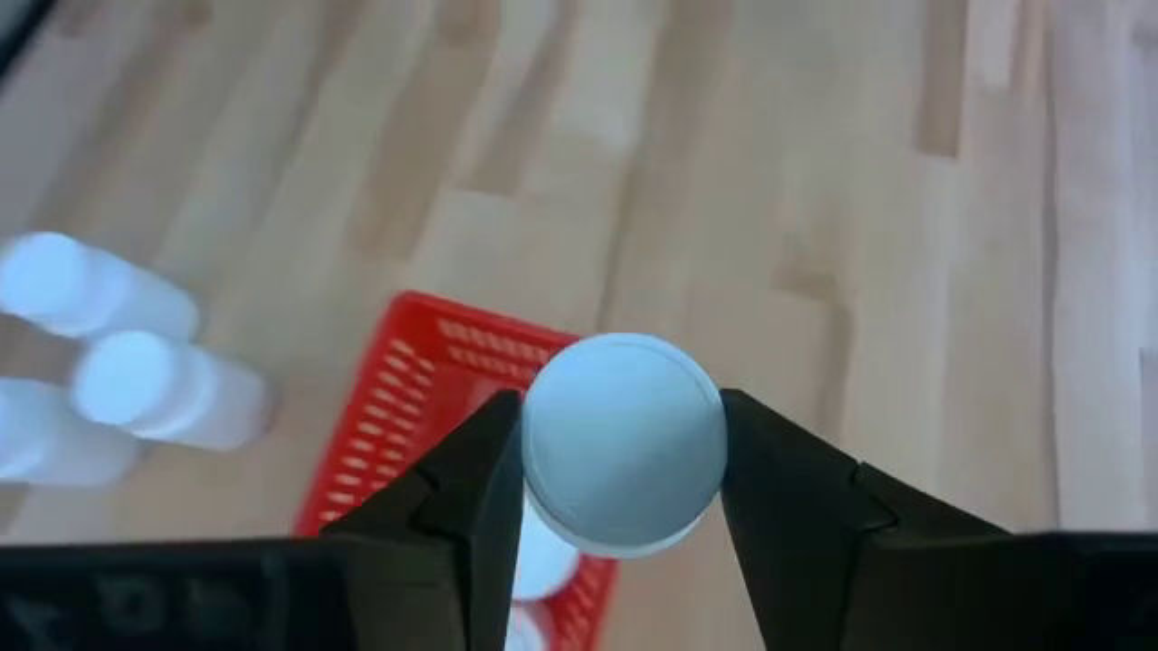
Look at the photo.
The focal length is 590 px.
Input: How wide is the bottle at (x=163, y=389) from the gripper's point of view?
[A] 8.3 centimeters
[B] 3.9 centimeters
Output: B
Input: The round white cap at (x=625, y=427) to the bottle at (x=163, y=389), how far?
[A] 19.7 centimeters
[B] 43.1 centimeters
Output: A
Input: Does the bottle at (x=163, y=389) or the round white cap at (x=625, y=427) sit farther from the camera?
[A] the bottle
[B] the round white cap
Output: A
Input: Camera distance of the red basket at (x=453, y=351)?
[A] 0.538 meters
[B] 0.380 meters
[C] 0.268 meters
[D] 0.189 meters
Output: C
